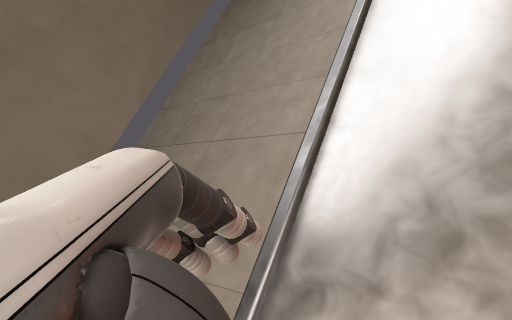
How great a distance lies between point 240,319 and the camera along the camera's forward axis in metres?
0.56

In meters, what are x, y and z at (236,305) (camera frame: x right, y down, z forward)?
(-0.093, 0.696, 1.720)

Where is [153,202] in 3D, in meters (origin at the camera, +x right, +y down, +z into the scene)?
(-0.038, 0.016, 0.134)

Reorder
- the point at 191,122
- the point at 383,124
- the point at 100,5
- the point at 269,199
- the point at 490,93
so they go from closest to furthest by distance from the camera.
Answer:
1. the point at 490,93
2. the point at 383,124
3. the point at 269,199
4. the point at 191,122
5. the point at 100,5

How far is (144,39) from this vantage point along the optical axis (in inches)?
163.48

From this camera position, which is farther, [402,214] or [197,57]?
[197,57]

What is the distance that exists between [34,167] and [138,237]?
12.149 ft

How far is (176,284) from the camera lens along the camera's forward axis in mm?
103

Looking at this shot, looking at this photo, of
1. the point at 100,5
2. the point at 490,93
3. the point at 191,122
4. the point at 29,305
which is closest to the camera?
the point at 29,305

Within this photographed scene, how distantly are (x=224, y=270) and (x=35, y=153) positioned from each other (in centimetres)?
238.2

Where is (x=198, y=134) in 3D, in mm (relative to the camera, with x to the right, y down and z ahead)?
(-469, -208, 2933)

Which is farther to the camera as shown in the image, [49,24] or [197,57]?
[197,57]

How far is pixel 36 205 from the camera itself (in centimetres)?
9.3

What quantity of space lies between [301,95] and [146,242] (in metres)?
2.38

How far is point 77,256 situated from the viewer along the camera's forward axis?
0.295ft

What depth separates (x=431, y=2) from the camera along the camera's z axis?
0.80m

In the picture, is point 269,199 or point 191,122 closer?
point 269,199

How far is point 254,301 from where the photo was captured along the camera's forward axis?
1.862 feet

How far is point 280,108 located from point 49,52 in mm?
2383

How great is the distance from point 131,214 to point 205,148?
264.8 cm

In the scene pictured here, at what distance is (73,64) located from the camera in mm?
3544

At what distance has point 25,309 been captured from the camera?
0.07 metres

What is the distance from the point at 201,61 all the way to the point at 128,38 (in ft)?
2.94
